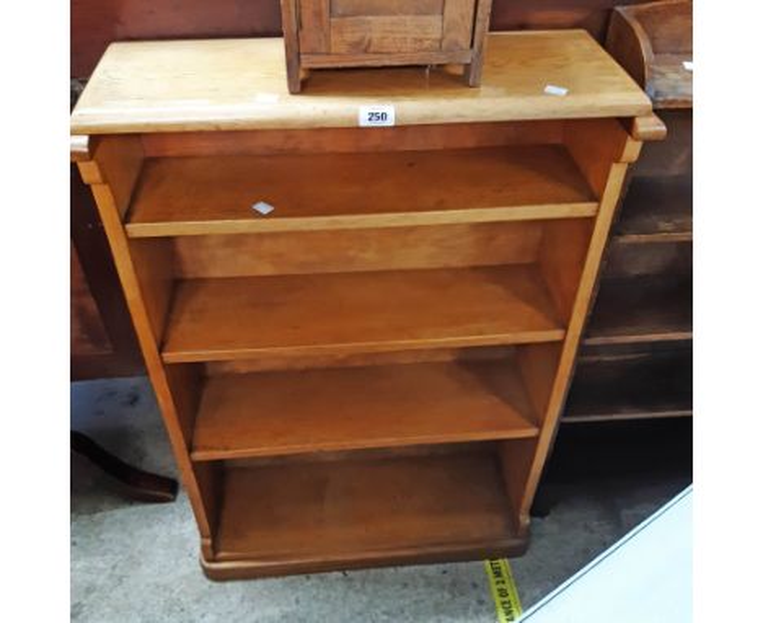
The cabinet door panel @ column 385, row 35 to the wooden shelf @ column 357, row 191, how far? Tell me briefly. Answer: Best guess: 0.26 meters.
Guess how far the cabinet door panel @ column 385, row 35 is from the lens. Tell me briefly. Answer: About 1.38 meters.
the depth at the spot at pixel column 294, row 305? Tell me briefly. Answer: Approximately 1.75 meters.
